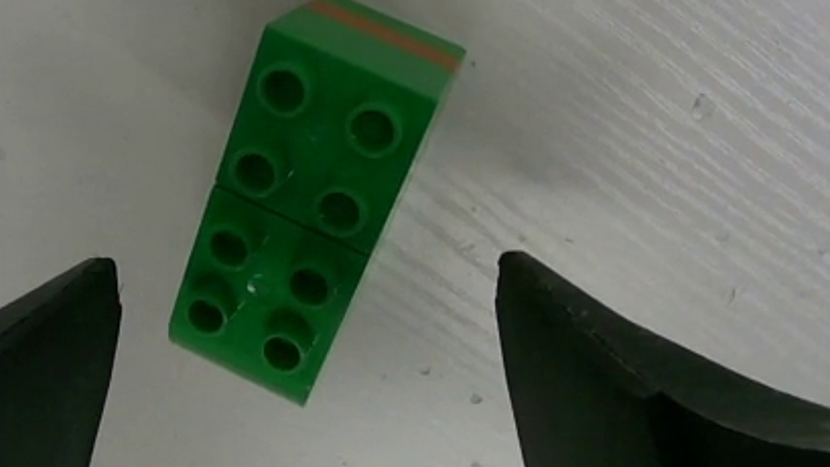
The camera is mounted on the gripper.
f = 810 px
How far does the green brick at (270, 287) lie from the point of view of this shot? Roughly is fine. Answer in a sentence.
I'd estimate 6 inches.

teleop here, will the green brick at (270, 287) fit between the pads at 2 inches open? Return a boolean.
true

